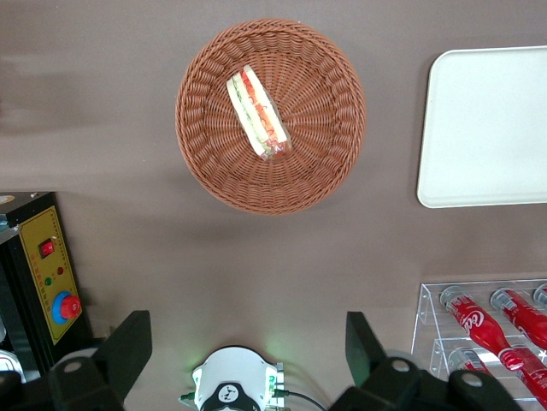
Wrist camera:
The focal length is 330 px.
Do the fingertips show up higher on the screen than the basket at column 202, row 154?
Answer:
No.
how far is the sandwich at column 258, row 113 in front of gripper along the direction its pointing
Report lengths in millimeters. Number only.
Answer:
329
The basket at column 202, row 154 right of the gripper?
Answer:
No.
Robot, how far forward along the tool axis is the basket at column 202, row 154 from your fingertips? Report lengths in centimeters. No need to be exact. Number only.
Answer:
40
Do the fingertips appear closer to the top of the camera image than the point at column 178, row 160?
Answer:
No.
